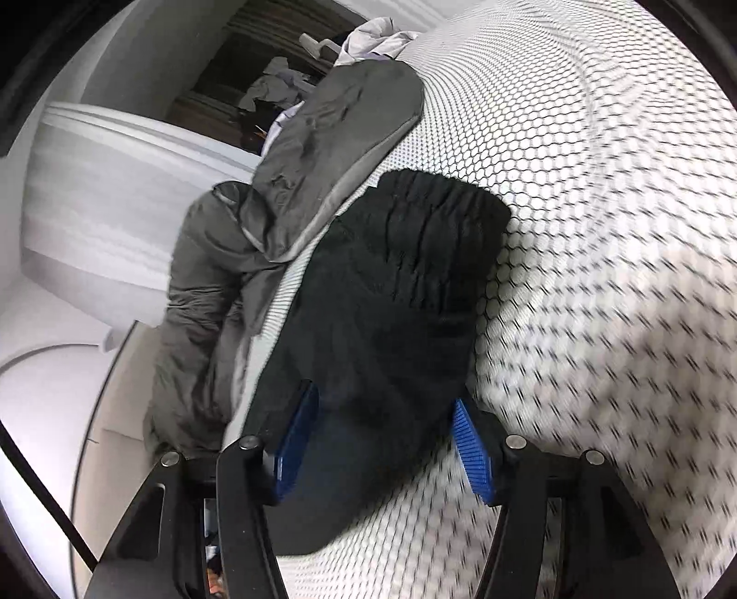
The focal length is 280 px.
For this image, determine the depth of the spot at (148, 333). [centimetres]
161.1

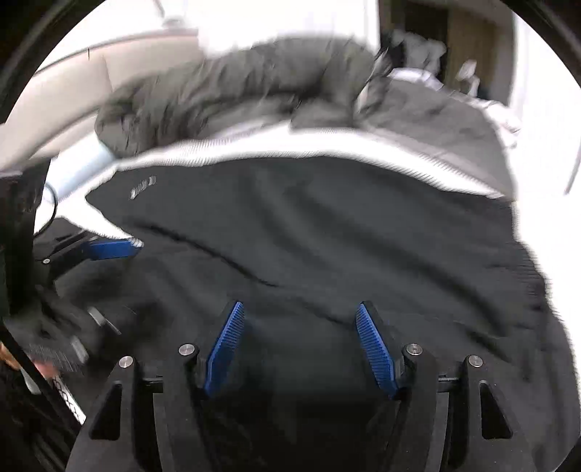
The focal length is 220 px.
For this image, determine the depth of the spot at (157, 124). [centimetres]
54.4

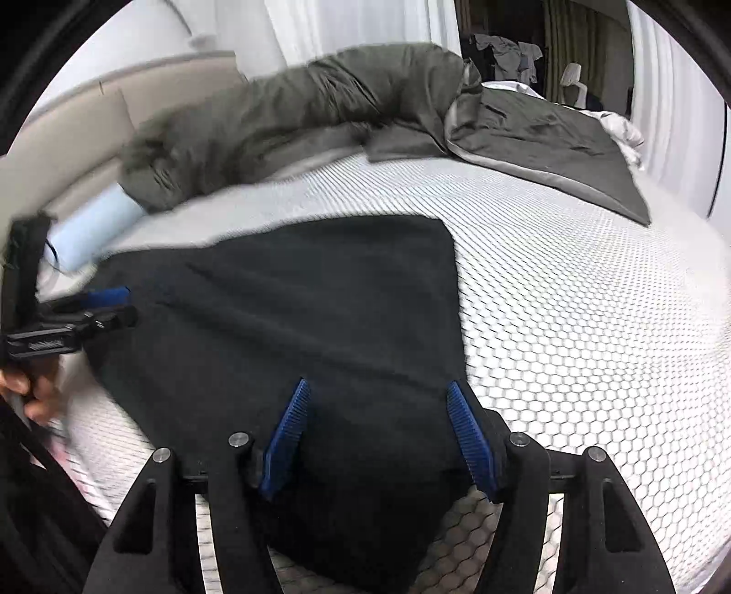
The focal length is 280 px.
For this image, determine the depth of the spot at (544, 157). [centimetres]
41.6

